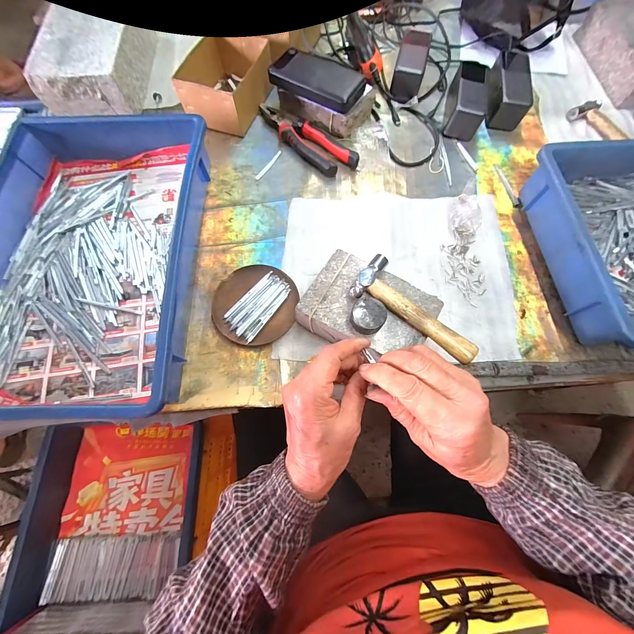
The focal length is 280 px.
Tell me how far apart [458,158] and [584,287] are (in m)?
0.293

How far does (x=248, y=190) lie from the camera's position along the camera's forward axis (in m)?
0.461

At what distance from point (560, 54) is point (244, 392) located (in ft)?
3.049

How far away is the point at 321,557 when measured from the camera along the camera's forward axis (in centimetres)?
30.4

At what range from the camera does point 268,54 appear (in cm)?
48.6

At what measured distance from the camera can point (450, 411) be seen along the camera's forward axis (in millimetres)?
187

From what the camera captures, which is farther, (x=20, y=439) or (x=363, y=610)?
(x=20, y=439)

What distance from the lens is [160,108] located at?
20.41 inches

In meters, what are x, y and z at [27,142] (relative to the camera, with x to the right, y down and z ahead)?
(-0.437, -0.263, 0.421)

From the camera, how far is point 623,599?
205 millimetres

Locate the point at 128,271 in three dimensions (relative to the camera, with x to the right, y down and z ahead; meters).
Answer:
(-0.271, -0.066, 0.402)

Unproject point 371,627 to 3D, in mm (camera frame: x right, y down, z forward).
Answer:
(39, 221, 199)

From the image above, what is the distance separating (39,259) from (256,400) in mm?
368

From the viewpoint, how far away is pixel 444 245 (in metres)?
0.428

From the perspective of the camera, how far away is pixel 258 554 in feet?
0.666

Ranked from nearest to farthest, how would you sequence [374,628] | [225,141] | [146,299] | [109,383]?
[374,628]
[109,383]
[146,299]
[225,141]

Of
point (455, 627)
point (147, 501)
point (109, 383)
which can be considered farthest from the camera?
point (147, 501)

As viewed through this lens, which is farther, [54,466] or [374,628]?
[54,466]

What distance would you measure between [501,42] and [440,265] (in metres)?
0.560

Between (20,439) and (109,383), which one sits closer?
(109,383)

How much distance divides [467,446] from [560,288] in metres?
0.346

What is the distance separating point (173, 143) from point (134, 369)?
358 millimetres

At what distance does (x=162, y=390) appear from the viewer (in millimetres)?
290
